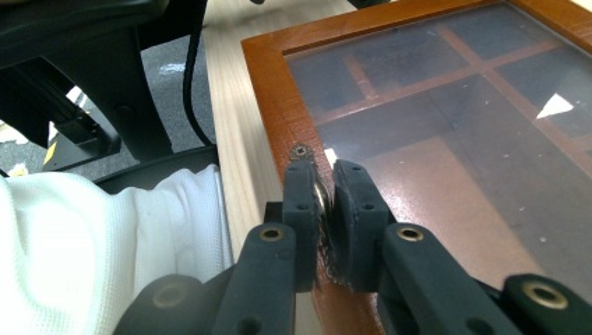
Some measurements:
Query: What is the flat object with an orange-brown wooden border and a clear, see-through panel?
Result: It looks like a wooden-framed door or panel with a clear pane.
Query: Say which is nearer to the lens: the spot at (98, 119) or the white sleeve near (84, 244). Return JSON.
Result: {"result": "white sleeve near (84, 244)"}
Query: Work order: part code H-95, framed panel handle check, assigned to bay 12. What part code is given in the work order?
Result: The part code in the work order is H-95.
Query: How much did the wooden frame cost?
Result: Can't tell from the photo.
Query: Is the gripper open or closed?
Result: The gripper is nearly closed, with its fingers around a metal piece on the wooden frame.
